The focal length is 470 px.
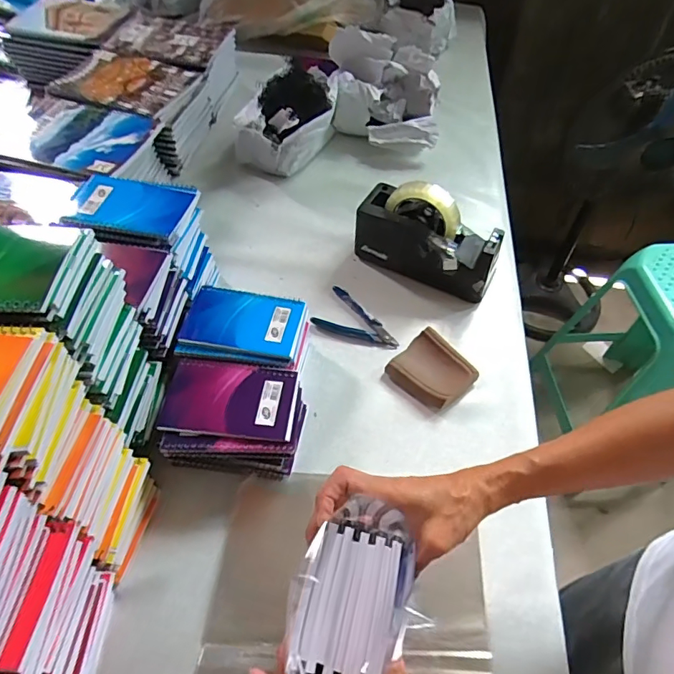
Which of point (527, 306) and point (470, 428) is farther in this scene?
point (527, 306)

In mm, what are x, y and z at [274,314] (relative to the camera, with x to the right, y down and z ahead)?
(-73, -27, 561)

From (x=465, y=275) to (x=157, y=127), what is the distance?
0.523 m

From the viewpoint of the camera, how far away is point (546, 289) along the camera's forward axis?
1742 millimetres

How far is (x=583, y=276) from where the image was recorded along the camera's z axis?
189.6 centimetres

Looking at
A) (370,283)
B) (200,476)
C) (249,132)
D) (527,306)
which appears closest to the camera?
(200,476)

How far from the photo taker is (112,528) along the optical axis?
425 mm

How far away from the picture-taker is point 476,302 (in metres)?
0.662

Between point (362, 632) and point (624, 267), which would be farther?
point (624, 267)

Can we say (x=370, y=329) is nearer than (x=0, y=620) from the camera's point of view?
No

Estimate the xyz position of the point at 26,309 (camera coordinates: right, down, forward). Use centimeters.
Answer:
(-21.3, -2.0, 33.3)

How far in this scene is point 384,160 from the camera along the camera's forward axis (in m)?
0.869

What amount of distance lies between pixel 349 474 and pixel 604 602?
0.386 m

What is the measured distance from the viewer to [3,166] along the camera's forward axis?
65.4 centimetres

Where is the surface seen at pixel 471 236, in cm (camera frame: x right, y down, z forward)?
(19.0, -14.2, 64.9)

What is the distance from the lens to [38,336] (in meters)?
0.324

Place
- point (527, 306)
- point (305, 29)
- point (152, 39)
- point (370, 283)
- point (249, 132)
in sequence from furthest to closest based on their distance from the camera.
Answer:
point (527, 306)
point (305, 29)
point (152, 39)
point (249, 132)
point (370, 283)

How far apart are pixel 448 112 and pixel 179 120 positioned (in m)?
0.562

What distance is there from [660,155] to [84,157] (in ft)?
4.255

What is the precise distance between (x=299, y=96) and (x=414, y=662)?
0.809 metres

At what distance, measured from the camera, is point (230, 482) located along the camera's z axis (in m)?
0.522

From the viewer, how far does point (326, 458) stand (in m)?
0.539

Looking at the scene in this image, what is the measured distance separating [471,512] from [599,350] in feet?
5.107
